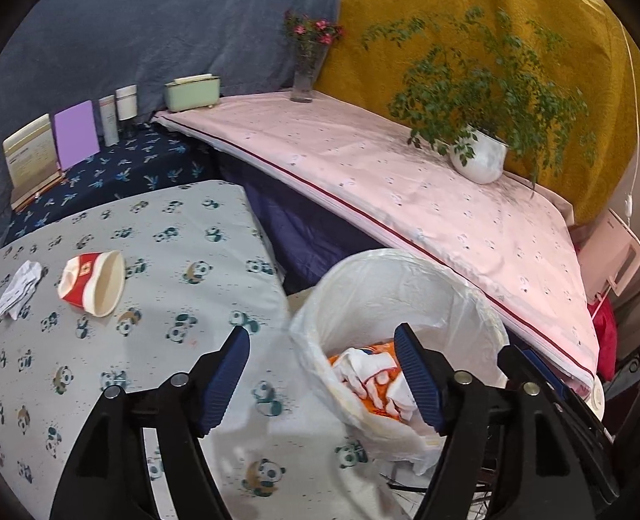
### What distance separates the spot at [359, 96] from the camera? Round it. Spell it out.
ninety-four centimetres

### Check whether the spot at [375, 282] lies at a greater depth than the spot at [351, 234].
no

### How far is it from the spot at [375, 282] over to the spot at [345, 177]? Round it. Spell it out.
seventeen centimetres

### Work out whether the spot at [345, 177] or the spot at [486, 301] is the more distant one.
the spot at [345, 177]

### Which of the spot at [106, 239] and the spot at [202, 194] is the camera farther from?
the spot at [202, 194]

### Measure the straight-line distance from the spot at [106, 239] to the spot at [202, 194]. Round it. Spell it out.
eighteen centimetres

